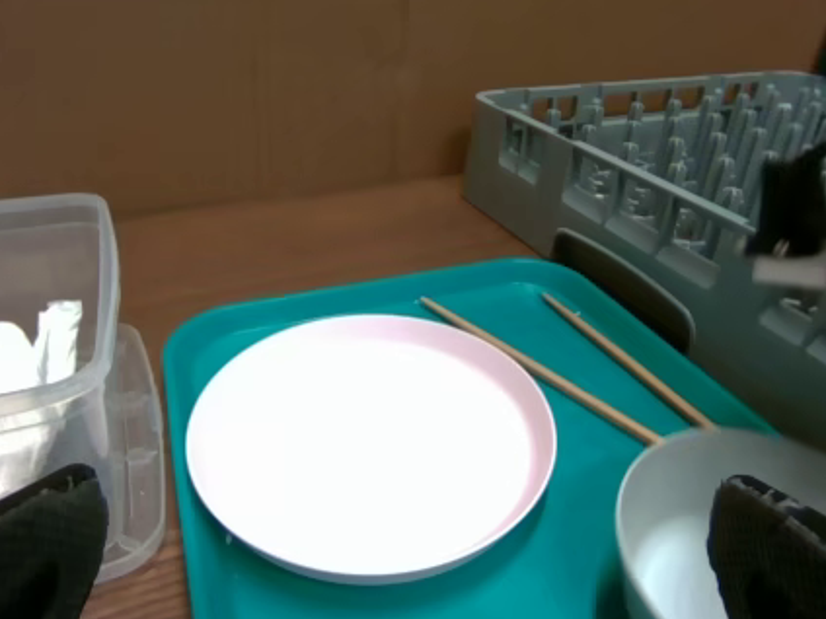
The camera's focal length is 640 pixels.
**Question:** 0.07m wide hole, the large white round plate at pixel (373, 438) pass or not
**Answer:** no

